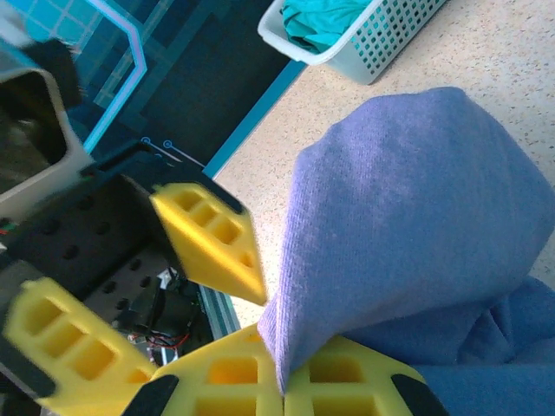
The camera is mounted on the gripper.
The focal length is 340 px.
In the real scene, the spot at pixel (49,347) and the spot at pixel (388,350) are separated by ten centimetres, point to point.
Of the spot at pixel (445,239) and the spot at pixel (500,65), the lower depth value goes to the spot at pixel (445,239).
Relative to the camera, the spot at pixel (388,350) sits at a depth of ten centimetres.
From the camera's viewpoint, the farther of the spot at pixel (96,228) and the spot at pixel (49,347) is the spot at pixel (96,228).
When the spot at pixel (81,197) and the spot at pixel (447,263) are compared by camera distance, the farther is the spot at pixel (81,197).
